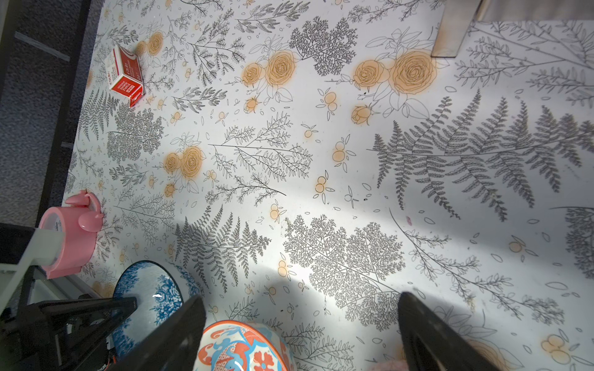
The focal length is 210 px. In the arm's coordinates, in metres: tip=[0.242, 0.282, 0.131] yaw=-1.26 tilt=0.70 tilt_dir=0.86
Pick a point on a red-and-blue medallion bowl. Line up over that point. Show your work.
Red-and-blue medallion bowl: at (244, 350)
Where the gripper would land: (350, 256)
Offset right in the image ~ -0.116 m
Offset up in the image ~ -0.102 m
Image right, in the arm's axes = (cos(yaw), sin(yaw)) = (cos(-1.26), sin(-1.26)) = (0.306, -0.952)
Image up, in the arm's axes = (-sin(yaw), cos(yaw)) = (0.952, 0.306)
Move = offset right * image right + offset up * image up = -0.116 * (0.306, -0.952) + (-0.102) * (0.952, 0.306) = (-0.133, 0.079) m
New position = tip + move = (0.242, 0.282) + (-0.133, 0.079) = (0.109, 0.361) m
Length of the move = sqrt((-0.133)**2 + 0.079**2) = 0.155 m
Lined up to begin with (within 0.02 m)? 0.155 >= 0.02, so no
